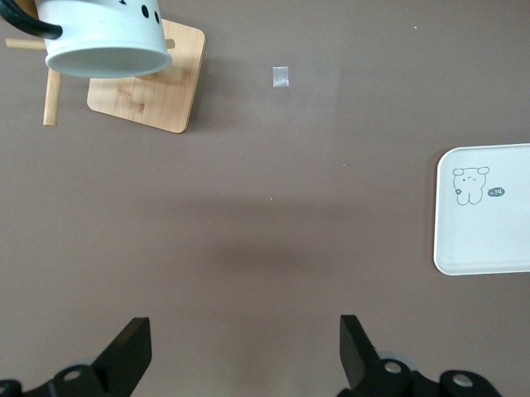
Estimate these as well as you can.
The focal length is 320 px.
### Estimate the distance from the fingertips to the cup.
About 214 millimeters straight-line.

